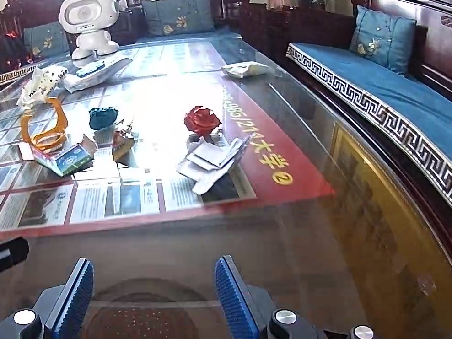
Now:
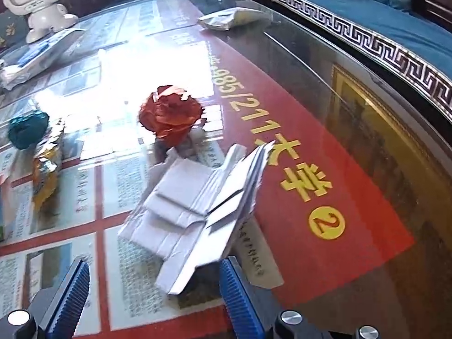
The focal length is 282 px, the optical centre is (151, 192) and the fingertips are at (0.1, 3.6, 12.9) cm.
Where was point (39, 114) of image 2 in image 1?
[112, 109]
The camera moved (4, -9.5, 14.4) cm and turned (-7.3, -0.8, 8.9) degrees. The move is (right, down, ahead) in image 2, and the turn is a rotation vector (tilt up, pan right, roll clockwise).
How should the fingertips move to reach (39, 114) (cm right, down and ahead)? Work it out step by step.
Match in image 1: (112, 109)
Lens distortion: too large to triangulate
Depth by eye ≈ 28.2 cm
Right of the camera ≈ -12.3 cm
Down from the camera ≈ -8.6 cm
Offset = (right, down, depth) - fingertips = (-12.3, -8.6, 28.2) - (0.1, 3.6, 12.9) = (-12.4, -12.2, 15.3) cm
Would the fingertips close on that exact spot? no
